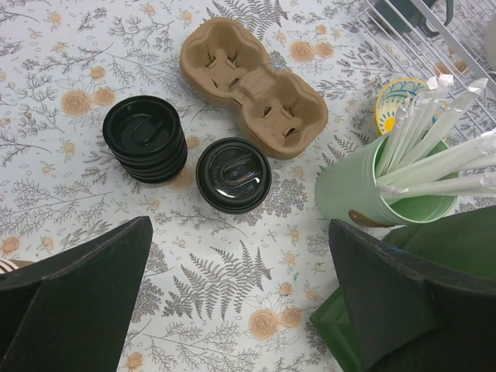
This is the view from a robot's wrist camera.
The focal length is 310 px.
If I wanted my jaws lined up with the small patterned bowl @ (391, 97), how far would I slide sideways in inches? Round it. For the small patterned bowl: 9 inches to the right.
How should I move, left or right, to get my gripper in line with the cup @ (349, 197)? Right.
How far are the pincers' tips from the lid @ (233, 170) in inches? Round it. About 8 inches straight-line.
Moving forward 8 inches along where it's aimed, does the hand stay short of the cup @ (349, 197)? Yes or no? No.
